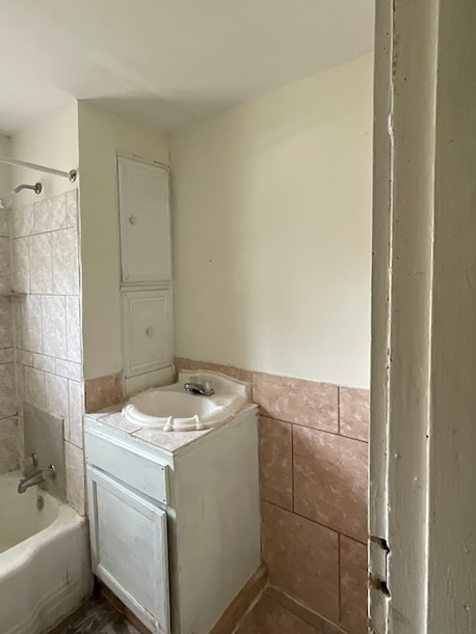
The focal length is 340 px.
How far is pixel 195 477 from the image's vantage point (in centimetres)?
133

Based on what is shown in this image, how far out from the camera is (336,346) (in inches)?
57.6

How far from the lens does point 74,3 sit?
88 cm

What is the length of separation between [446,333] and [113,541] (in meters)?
1.61

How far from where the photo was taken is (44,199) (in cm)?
158

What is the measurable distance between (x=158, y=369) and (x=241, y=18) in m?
1.55

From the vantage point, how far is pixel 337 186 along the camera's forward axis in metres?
1.38

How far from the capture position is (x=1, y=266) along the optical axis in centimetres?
177

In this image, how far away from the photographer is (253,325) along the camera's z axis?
1.66 m

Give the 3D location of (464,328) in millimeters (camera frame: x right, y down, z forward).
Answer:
(213, 7, 355)

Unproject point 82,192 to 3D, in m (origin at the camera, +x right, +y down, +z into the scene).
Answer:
(-0.71, -0.57, 1.44)

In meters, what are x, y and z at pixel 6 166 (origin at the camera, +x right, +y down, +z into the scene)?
(-1.31, -0.86, 1.75)

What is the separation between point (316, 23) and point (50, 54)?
3.01 ft

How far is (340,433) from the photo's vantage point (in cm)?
148

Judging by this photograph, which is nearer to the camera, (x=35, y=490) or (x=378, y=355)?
(x=378, y=355)

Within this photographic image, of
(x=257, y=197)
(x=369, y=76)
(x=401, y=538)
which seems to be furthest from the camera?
(x=257, y=197)

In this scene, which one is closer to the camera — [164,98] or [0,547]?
[164,98]

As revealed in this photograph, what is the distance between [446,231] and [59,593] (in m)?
1.95

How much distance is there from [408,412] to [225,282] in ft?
4.48

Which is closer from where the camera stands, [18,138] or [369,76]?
[369,76]

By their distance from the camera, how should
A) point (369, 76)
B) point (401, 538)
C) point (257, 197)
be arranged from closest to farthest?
1. point (401, 538)
2. point (369, 76)
3. point (257, 197)

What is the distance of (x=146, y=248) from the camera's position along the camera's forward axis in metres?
1.73

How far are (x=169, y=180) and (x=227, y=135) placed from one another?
41cm
